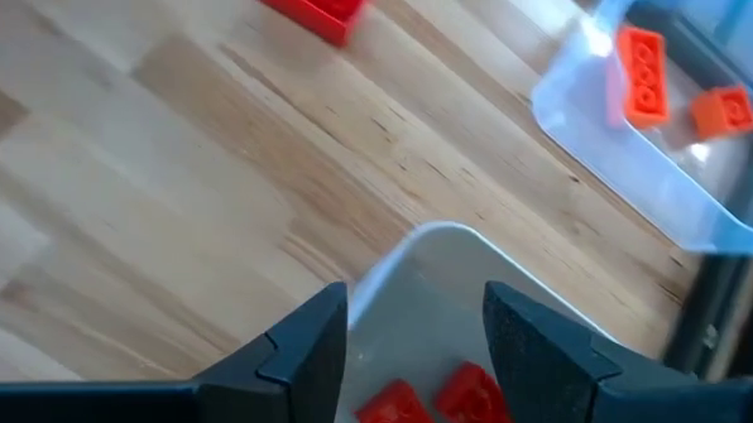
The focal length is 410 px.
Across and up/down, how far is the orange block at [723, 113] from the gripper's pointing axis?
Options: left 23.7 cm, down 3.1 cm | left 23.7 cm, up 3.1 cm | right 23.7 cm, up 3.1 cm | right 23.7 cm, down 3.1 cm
right 23.7 cm, up 3.1 cm
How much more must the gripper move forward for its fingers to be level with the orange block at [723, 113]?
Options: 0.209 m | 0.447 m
0.209 m
